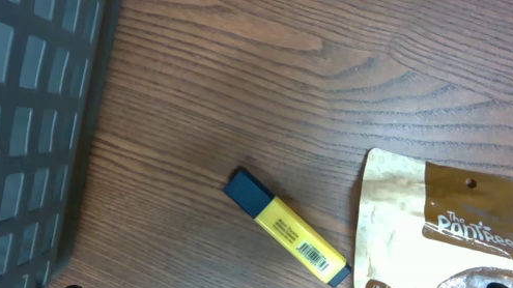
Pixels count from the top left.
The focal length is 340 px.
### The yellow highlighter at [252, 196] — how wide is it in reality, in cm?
Somewhere near 2.4 cm.

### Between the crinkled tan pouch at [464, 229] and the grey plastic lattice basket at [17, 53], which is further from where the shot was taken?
It would be the crinkled tan pouch.

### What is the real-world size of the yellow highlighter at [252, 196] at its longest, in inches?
Roughly 4.5 in at its longest.

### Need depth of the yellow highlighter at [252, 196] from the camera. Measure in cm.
About 25.2 cm from the camera.

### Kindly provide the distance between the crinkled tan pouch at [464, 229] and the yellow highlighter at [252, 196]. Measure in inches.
That's roughly 5.8 in.

